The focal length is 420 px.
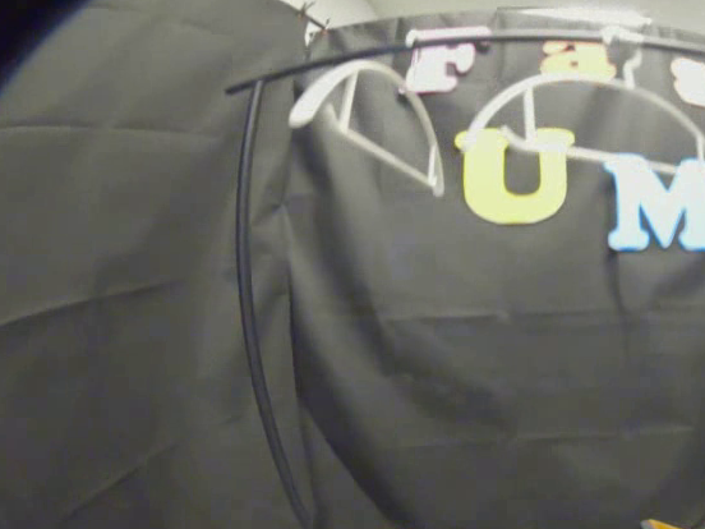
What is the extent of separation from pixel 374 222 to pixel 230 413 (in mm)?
632

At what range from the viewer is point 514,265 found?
941 mm

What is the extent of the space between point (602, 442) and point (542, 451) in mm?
160

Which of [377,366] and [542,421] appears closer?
[542,421]

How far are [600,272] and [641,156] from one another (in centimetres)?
43.0

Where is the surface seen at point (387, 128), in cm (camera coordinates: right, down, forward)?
(7.1, -45.1, 115.0)

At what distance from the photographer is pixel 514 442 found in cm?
84.9

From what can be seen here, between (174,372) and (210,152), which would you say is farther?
(210,152)

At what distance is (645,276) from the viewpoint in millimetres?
826

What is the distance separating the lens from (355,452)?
3.227 feet

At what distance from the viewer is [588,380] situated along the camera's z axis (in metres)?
0.816

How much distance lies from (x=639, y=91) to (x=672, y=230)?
0.527 meters

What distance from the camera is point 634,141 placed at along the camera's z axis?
3.030 ft

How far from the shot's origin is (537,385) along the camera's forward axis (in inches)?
33.66

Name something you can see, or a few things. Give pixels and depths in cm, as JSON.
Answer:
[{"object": "rail", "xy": [367, 54], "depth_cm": 41.6}]

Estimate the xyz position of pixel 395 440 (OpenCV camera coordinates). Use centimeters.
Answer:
(8.4, 49.9, 95.0)

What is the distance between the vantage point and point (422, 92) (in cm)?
112.5
